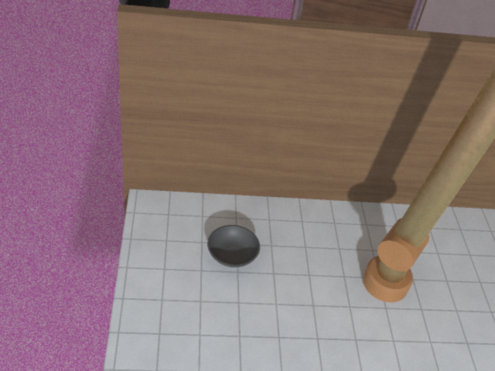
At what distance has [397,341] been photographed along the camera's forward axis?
0.94 meters

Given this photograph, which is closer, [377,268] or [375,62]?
[375,62]

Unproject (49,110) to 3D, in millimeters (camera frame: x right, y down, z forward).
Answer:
(-840, -321, 2591)

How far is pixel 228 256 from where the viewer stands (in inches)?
39.81

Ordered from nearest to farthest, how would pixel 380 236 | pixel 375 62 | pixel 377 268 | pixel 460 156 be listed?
pixel 460 156
pixel 375 62
pixel 377 268
pixel 380 236

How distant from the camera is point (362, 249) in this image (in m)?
1.06

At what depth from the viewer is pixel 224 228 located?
3.382 ft

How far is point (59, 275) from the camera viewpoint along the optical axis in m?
2.00

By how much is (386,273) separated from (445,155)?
25.1cm

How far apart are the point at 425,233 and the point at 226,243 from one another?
1.083 feet

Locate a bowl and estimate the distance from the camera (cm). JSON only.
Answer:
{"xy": [233, 246], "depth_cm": 102.9}

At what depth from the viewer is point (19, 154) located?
7.816 ft

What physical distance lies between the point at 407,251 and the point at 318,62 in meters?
0.31

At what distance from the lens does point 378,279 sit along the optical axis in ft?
3.20

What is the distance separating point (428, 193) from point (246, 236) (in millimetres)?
329

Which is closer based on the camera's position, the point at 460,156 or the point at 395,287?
the point at 460,156

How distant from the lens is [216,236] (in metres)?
1.02

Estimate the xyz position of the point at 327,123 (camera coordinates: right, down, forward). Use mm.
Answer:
(132, -103, 1009)
